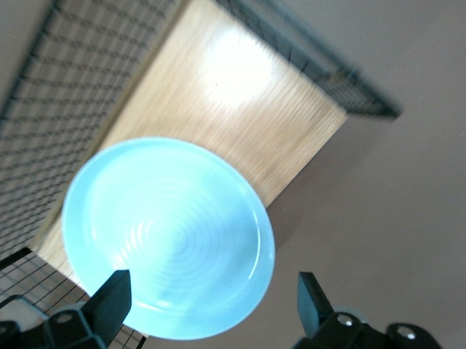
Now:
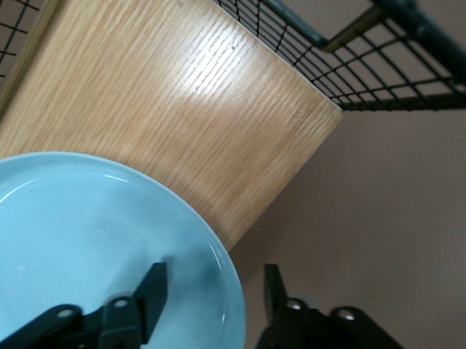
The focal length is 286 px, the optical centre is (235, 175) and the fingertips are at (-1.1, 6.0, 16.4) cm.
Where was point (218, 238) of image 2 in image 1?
[258, 198]
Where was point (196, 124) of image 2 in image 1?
[245, 121]
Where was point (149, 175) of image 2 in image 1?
[212, 155]
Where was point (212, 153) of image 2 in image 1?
[255, 141]
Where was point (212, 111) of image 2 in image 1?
[257, 112]
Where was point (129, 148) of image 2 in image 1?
[200, 136]
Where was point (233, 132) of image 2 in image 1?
[270, 127]
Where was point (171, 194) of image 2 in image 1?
[228, 167]
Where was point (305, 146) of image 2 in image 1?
[320, 138]
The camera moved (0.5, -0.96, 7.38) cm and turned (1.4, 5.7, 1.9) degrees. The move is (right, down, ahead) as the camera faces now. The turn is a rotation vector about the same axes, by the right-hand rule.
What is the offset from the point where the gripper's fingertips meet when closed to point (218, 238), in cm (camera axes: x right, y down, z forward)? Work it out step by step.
In image 1: (258, 198)
Lens distortion: small
Without the rotation = (258, 198) rotated by (-1.4, -5.7, -1.9) degrees = (230, 205)
Shift in y = 205 − 238 = -33 px
Pixels from centre = 205 − 175 = 30 px
Depth = (focal length × move down − pixels from centre × move ahead) / shift = (286 × (-0.96) − 30 × 7.38) / (-33) = (-274.56 − 221.4) / (-33) = -495.96 / (-33) = 15.0 cm
Right of the camera = (x − centre x) × depth / focal length = (218 − 235) × 15.0 / 286 = -0.9 cm
Down from the camera = (y − centre y) × depth / focal length = (238 − 175) × 15.0 / 286 = 3.3 cm
From the fingertips = (right, down, depth) − fingertips = (-0.9, 3.3, 15.0) − (-1.1, 6.0, 16.4) = (0.2, -2.7, -1.4) cm
Would the fingertips close on that exact spot? no
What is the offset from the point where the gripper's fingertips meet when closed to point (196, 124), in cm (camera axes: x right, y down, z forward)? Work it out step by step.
In image 1: (245, 121)
Lens distortion: small
Without the rotation = (245, 121) rotated by (-1.4, -5.7, -1.9) degrees = (215, 128)
Shift in x = 215 − 196 = 19 px
Pixels from centre = 215 − 235 = -20 px
Depth = (focal length × move right − pixels from centre × move ahead) / shift = (286 × 0.5 − (-20) × 7.38) / 19 = (143 − (-147.6)) / 19 = 290.6 / 19 = 15.3 cm
Right of the camera = (x − centre x) × depth / focal length = (196 − 235) × 15.3 / 286 = -2.1 cm
Down from the camera = (y − centre y) × depth / focal length = (124 − 175) × 15.3 / 286 = -2.7 cm
From the fingertips = (right, down, depth) − fingertips = (-2.1, -2.7, 15.3) − (-1.1, 6.0, 16.4) = (-1.0, -8.7, -1.1) cm
Would the fingertips close on that exact spot? no
